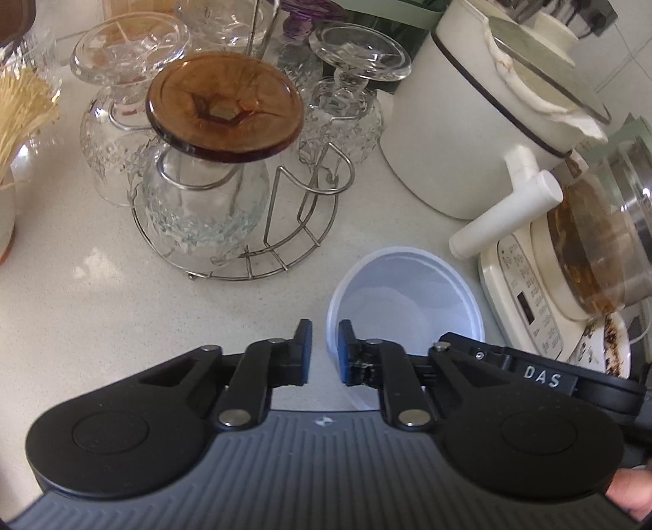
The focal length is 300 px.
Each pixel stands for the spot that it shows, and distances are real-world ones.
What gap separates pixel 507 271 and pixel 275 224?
0.682 ft

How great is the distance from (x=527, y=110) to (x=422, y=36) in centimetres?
15.4

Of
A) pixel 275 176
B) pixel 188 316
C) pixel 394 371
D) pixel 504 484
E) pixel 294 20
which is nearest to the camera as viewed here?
pixel 504 484

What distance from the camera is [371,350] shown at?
0.106 meters

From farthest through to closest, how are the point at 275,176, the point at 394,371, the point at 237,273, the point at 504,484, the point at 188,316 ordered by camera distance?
the point at 275,176 > the point at 237,273 > the point at 188,316 > the point at 394,371 > the point at 504,484

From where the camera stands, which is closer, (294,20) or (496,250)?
(294,20)

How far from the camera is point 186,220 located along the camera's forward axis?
0.132 meters

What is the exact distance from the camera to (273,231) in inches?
8.76

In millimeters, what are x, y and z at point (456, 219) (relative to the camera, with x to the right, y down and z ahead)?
(134, -37, 293)

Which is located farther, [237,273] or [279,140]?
[237,273]

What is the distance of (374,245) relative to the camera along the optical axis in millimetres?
251

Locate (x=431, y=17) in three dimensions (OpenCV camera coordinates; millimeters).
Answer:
(105, -235, 219)

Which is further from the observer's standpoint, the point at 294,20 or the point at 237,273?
the point at 237,273

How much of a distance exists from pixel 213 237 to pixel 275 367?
0.076m

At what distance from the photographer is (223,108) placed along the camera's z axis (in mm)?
91

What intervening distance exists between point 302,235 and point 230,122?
0.472ft

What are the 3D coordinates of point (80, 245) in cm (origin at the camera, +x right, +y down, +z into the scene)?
(-18.3, -0.8, 17.4)

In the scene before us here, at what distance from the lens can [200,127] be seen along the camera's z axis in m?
0.085

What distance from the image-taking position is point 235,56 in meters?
0.100

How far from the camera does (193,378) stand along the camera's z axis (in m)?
0.072

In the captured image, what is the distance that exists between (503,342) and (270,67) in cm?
29.3

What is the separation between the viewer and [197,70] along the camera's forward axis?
91 millimetres

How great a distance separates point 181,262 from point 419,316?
0.588ft
